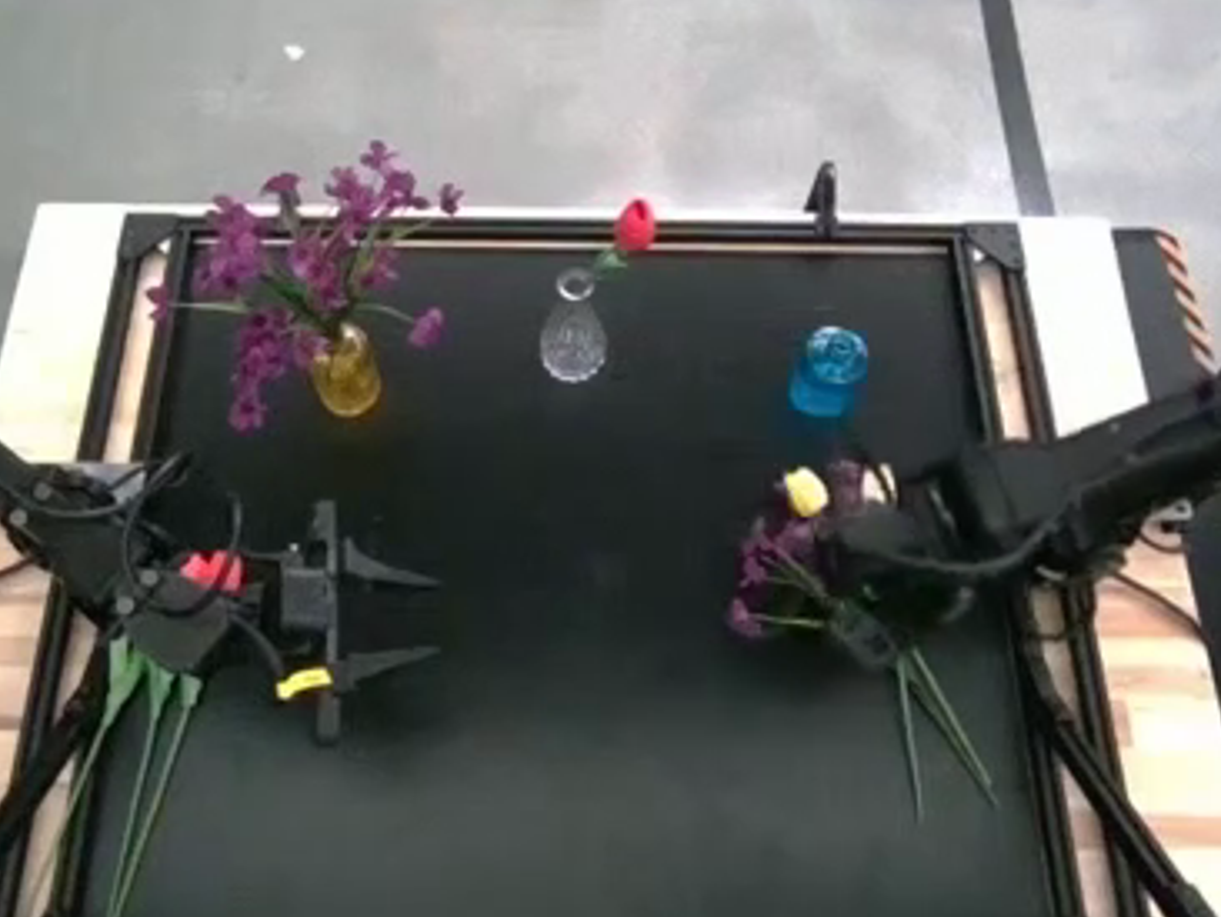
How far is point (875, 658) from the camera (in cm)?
85.3
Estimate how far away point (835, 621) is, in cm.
87.0
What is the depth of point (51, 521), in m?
0.75
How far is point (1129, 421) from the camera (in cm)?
71.5
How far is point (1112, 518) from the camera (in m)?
0.88
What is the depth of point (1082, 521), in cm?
88.4
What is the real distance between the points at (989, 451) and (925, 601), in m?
0.17
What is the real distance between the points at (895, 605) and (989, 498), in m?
0.18
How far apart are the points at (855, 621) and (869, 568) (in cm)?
10.3
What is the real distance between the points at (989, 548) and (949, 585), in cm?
10.2
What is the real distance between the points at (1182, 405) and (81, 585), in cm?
76.8
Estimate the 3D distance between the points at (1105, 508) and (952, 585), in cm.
16.1
